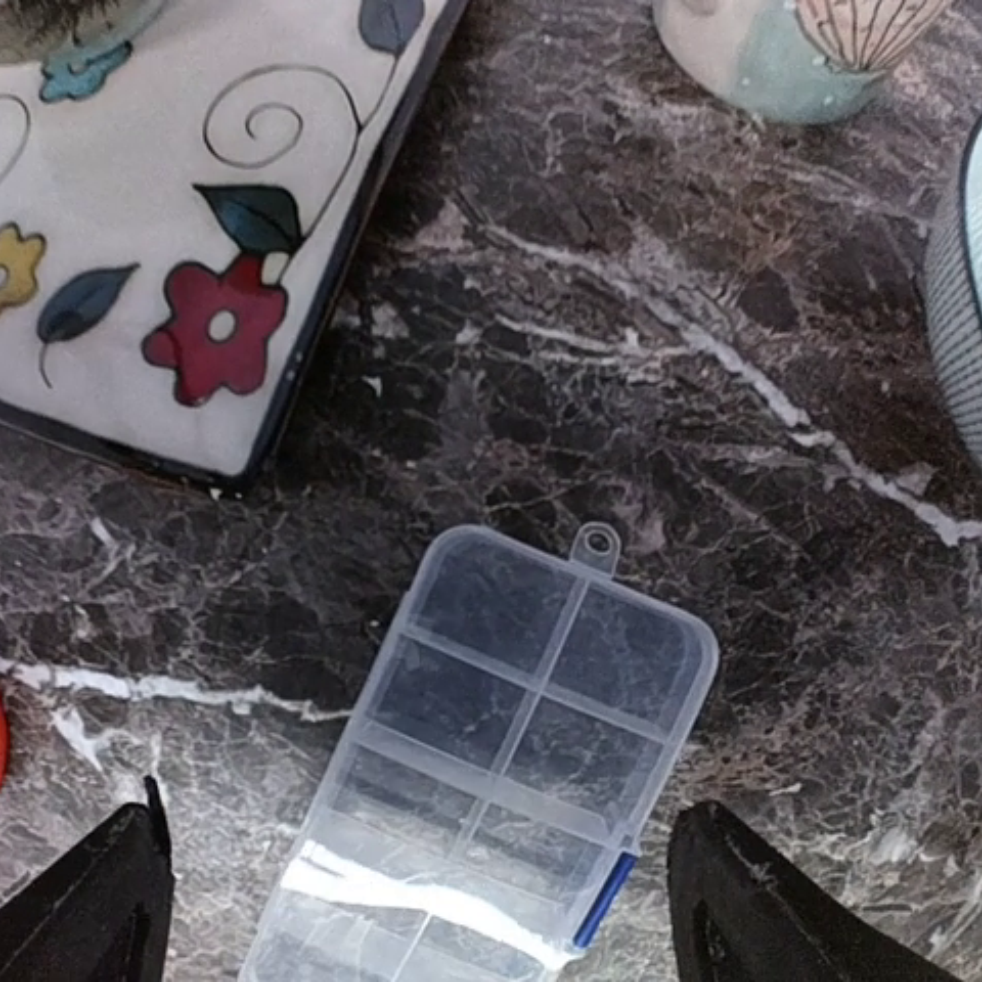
From the camera's view, compared with the tall patterned mug at (784, 60), is the square flowered tray at (97, 250) right or left?
Left
To place the tall patterned mug at (784, 60) at the square flowered tray at (97, 250), would a person move it down or up in the picture?
Down
